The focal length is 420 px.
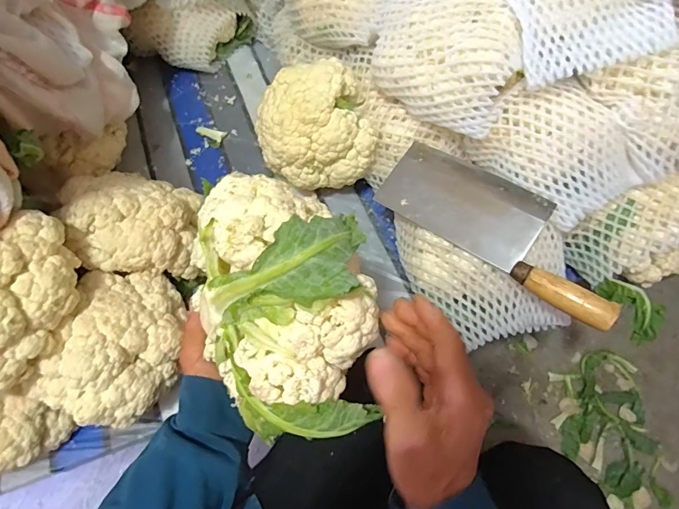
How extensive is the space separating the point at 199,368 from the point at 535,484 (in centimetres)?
34.2

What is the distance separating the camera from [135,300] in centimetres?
43.4

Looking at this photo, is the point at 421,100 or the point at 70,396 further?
the point at 421,100

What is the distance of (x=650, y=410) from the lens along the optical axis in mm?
916

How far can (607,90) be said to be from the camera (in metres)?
0.444

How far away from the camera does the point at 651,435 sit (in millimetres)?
871

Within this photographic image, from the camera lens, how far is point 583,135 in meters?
0.445

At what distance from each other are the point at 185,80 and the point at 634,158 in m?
0.688

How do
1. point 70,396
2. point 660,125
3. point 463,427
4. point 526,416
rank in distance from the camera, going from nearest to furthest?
point 463,427 → point 70,396 → point 660,125 → point 526,416

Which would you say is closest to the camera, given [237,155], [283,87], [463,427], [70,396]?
[463,427]

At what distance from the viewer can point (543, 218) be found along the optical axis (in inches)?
18.03

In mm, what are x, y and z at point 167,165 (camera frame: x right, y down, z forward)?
(-267, -139, 647)

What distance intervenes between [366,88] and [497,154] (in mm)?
203

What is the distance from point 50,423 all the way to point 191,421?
0.177 metres

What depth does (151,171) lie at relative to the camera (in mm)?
641

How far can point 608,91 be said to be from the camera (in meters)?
0.444

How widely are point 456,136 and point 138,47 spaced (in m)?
0.569

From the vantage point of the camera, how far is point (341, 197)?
2.019 feet

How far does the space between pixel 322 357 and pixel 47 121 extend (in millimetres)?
398

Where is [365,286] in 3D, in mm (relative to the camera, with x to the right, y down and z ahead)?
(20, 24, 319)

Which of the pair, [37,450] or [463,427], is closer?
[463,427]

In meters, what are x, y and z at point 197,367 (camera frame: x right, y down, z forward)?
(-0.134, 0.106, 0.391)
